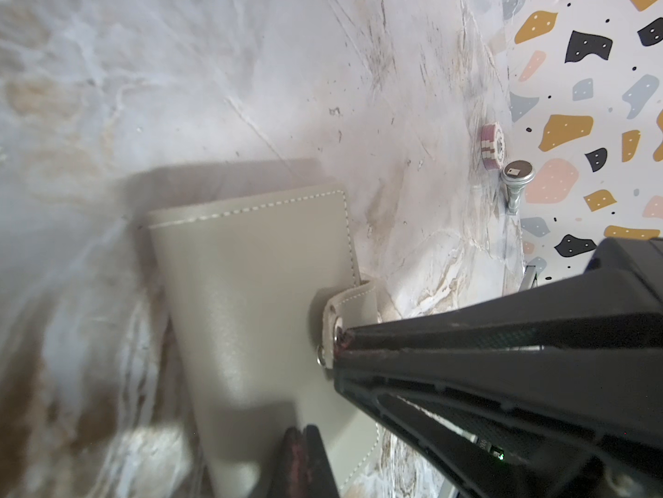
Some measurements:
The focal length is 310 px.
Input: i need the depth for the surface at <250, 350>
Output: 8.3 cm
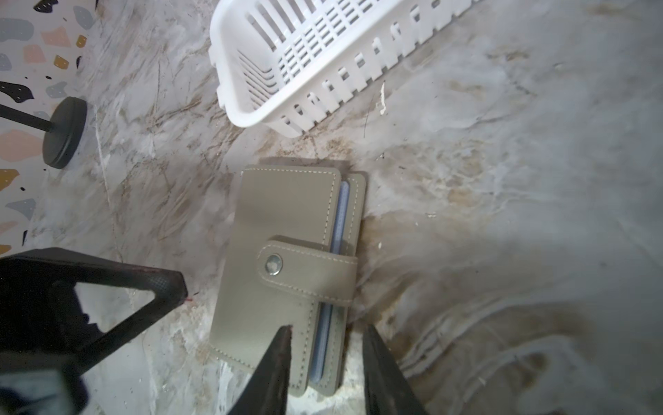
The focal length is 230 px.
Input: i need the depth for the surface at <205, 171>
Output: 19.7 cm
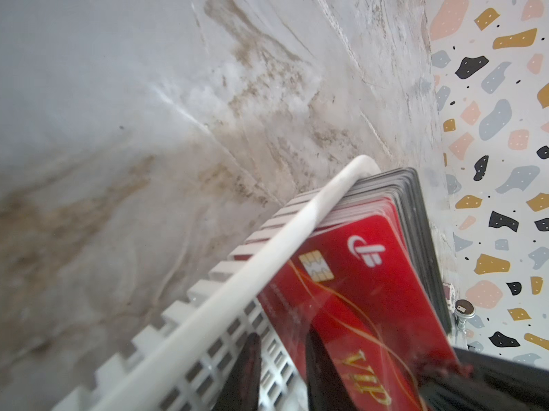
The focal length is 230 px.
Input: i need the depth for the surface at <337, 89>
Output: 16.6 cm
